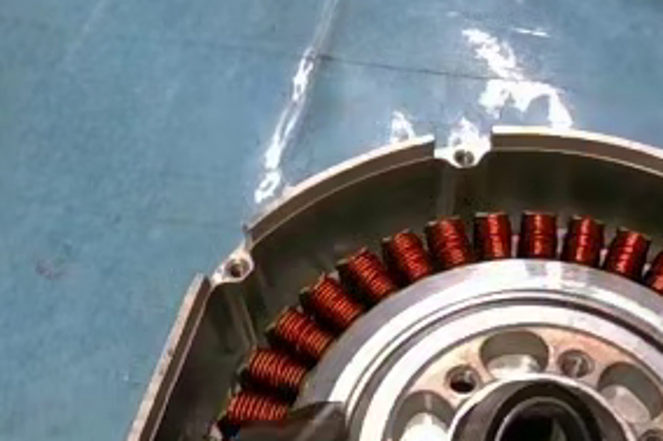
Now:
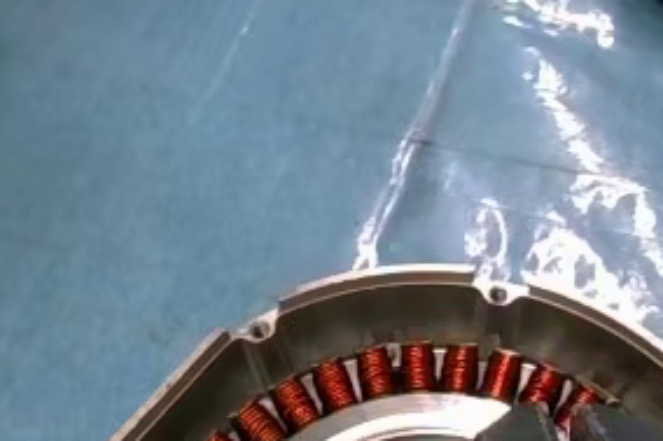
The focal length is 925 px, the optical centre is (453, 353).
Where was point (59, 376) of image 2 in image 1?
out of view
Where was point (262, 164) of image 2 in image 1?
[152, 89]
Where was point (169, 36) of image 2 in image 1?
out of view
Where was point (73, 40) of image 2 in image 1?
out of view
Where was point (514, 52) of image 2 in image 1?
out of view
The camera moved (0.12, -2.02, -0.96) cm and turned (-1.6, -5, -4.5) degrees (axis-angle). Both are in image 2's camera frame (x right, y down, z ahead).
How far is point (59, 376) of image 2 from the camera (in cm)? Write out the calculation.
Match in image 1: out of view, so can't triangulate
Depth ≈ 16.6 cm
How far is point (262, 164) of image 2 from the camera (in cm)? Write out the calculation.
Match in image 1: (152, 89)
Lens distortion: small
Without the rotation = (152, 89) rotated by (1.6, 5, 4.5) degrees = (259, 48)
Disparity in y = 48 − 164 = -116 px
Pixels from centre = 48 − 353 = -305 px
Depth = (focal length × move down − pixels from centre × move ahead) ÷ disparity = (925 × (-2.02) − (-305) × (-0.96)) ÷ (-116) = (-1868.5 − 292.8) ÷ (-116) = -2161.3 ÷ (-116) = 18.6 cm
